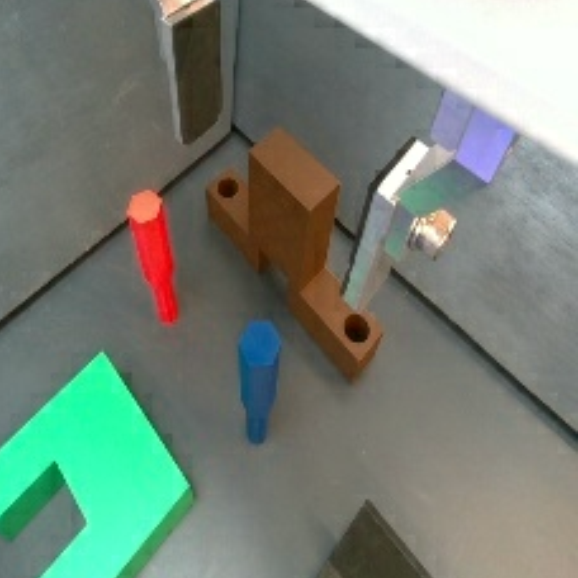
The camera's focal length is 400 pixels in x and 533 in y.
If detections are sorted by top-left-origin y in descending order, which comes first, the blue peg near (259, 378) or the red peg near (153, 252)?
the blue peg

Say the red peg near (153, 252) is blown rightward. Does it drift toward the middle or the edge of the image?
the middle

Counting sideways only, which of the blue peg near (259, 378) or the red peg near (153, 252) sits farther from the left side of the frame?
the blue peg

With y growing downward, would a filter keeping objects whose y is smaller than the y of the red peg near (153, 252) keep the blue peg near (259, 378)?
no

